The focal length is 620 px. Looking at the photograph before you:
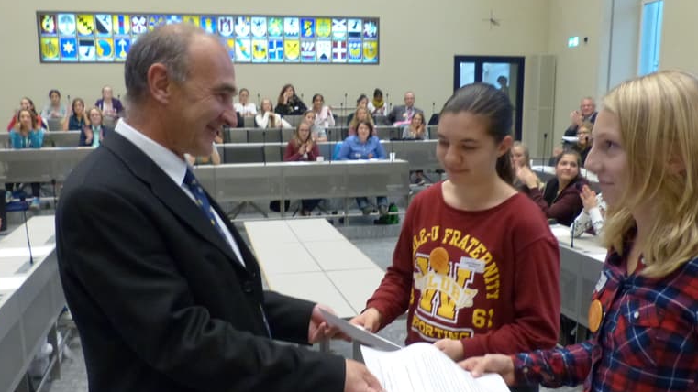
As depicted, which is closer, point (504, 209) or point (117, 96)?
point (504, 209)

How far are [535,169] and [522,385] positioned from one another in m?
5.88

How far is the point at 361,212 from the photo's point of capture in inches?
275

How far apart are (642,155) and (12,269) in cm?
292

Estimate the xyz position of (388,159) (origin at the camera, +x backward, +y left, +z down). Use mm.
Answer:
(-7170, -456, -418)

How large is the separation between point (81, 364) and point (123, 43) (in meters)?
9.01

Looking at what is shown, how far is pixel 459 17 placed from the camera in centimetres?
1245

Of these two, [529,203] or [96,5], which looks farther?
[96,5]

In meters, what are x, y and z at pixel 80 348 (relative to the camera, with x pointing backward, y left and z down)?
(-3.76, 1.65, 0.94)

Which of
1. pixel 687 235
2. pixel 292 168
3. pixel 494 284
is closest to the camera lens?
pixel 687 235

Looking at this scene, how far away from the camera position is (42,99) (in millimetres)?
11195

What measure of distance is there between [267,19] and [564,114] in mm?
6044

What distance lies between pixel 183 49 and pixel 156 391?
0.61m

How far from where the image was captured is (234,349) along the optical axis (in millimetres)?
1032

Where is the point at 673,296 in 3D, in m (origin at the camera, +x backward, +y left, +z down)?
(-0.90, -0.47, 0.15)

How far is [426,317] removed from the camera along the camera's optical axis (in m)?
1.48

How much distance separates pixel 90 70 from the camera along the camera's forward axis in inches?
442

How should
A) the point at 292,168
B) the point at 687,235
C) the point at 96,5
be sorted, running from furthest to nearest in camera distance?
the point at 96,5, the point at 292,168, the point at 687,235

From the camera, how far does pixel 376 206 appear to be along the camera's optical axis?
24.0 ft

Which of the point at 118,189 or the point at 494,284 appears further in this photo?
the point at 494,284

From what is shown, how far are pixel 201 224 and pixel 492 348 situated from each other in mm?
667

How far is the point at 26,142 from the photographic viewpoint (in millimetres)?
7813

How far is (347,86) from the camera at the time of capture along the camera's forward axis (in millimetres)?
12219
